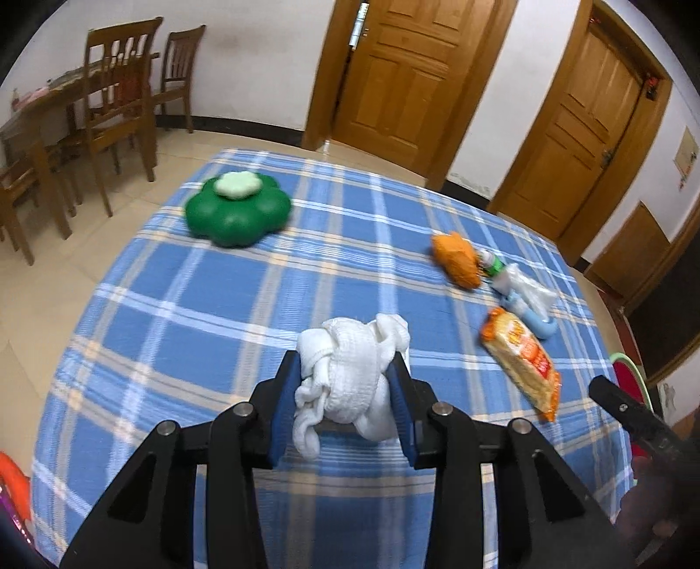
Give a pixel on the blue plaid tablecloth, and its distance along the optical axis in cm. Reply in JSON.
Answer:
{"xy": [184, 342], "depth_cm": 14.1}

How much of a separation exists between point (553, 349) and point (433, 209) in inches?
8.57

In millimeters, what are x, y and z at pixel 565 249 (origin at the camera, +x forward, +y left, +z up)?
(1684, -1840, 334)

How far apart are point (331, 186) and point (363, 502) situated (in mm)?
295

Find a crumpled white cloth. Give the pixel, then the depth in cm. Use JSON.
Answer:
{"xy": [350, 372], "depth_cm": 10.0}

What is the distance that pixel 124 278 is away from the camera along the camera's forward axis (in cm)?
15.4

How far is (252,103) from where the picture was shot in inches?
58.05

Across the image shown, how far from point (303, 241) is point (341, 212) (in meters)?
0.062

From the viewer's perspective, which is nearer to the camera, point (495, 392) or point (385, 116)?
point (495, 392)

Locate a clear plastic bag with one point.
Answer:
(523, 282)

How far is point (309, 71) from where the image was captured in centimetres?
125.4

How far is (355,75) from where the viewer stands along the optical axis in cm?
146.1

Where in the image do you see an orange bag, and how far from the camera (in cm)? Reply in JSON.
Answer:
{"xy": [457, 259], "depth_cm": 21.7}

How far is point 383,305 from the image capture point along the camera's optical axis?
0.642ft

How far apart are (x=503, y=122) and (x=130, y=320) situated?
1.807 metres

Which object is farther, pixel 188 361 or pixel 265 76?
pixel 265 76

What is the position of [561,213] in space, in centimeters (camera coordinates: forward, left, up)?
(163.6, -178.2, 62.8)

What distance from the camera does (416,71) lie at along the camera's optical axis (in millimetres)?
1293

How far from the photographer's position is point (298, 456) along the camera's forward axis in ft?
0.388

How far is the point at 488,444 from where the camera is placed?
62mm

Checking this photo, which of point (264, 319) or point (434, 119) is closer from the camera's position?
point (264, 319)

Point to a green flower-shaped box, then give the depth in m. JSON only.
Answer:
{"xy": [239, 210], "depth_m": 0.190}
